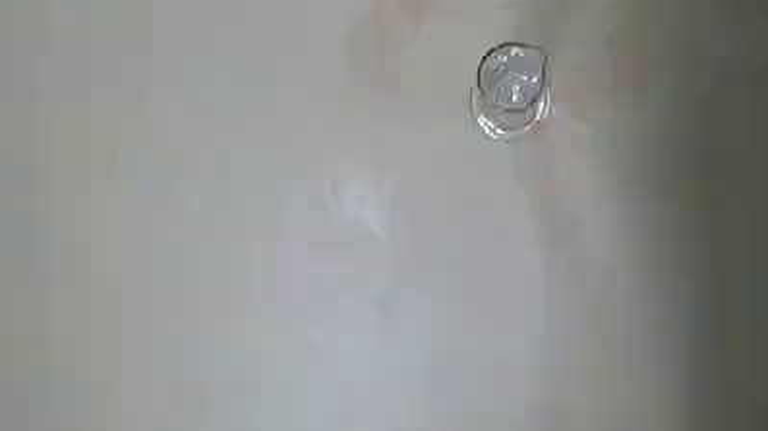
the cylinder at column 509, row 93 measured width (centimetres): 6
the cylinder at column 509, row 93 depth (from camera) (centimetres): 56
